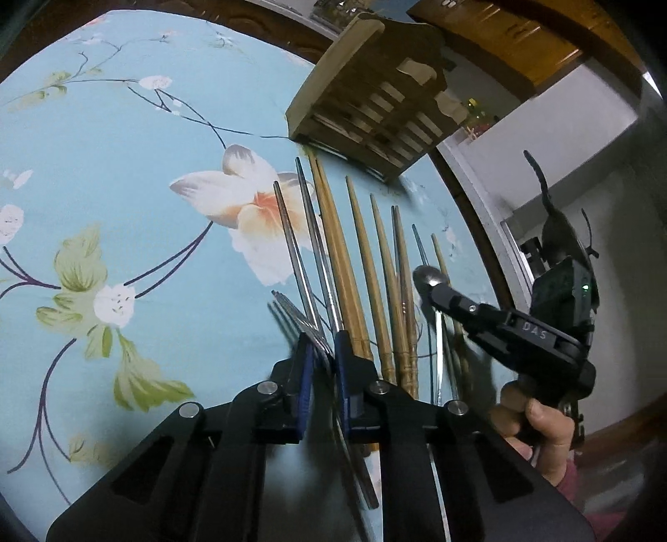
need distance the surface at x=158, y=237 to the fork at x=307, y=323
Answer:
about 3.5 inches
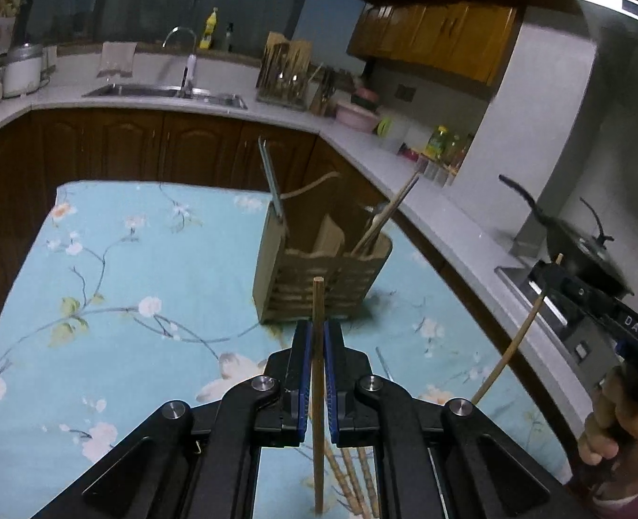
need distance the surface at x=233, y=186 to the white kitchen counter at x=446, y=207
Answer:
about 37.9 inches
